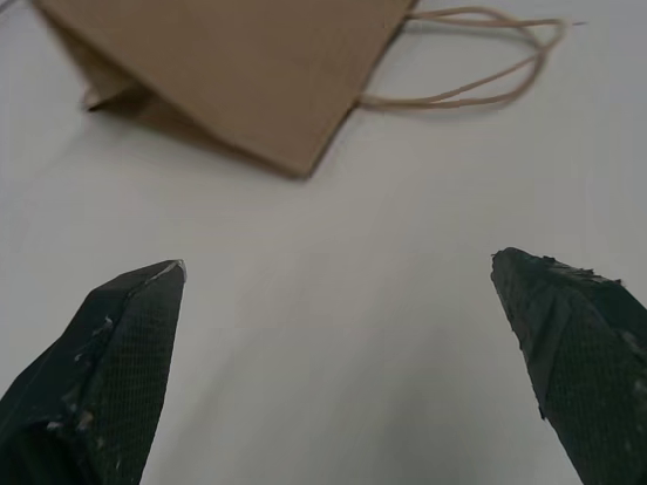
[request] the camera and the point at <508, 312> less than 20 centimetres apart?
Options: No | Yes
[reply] Yes
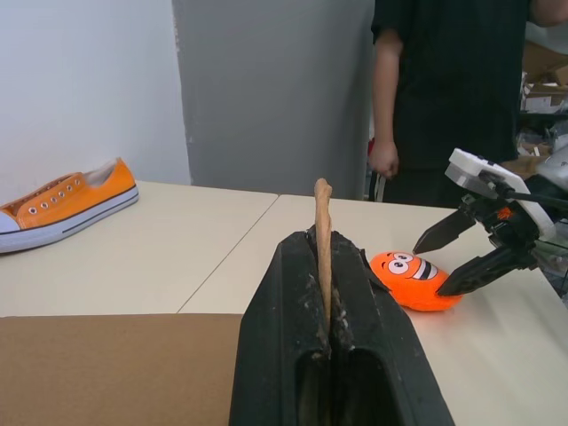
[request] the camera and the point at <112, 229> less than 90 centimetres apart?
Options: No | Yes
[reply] Yes
